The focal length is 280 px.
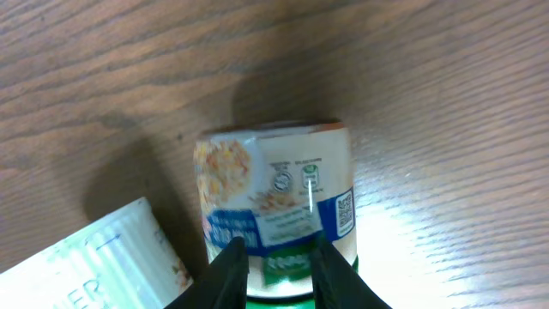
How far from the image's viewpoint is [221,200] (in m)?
0.097

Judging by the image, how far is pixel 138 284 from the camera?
0.122 m

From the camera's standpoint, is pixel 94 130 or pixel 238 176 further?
pixel 94 130

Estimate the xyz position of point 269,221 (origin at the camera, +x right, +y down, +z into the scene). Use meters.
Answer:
(-0.002, 0.022, 0.092)

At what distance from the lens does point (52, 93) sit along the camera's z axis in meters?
0.179

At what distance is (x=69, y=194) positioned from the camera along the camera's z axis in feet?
0.623

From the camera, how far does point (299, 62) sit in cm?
14.7

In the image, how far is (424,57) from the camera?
0.136m

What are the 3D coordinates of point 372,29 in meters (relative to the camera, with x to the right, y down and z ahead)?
(0.048, -0.062, 0.138)

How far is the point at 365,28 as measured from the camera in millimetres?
139

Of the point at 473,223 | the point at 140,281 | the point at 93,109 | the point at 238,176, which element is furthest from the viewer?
the point at 93,109

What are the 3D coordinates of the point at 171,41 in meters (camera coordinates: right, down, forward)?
(-0.060, -0.065, 0.159)

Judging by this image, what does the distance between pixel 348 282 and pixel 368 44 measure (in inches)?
4.63

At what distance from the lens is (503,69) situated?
0.427ft

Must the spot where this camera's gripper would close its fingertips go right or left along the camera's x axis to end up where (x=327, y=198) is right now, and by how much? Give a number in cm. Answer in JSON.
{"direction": "right", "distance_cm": 1.8}

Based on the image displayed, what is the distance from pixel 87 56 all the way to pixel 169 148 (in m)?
0.077

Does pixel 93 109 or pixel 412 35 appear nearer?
pixel 412 35

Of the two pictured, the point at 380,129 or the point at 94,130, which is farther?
the point at 94,130

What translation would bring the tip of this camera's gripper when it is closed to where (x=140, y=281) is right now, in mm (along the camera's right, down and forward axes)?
(-60, 23, 28)

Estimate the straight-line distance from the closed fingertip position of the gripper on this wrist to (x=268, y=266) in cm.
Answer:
0.5

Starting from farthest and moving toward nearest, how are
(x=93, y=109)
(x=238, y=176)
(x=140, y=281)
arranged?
(x=93, y=109) → (x=140, y=281) → (x=238, y=176)

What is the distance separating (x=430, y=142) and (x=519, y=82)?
0.154ft

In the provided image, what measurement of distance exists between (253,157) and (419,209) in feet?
0.347

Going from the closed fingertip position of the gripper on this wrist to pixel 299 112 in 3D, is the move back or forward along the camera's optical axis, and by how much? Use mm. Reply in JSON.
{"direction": "forward", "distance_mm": 56}

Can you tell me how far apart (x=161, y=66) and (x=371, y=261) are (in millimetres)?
165

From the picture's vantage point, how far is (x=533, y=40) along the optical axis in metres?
0.126

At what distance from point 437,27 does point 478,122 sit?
50 mm
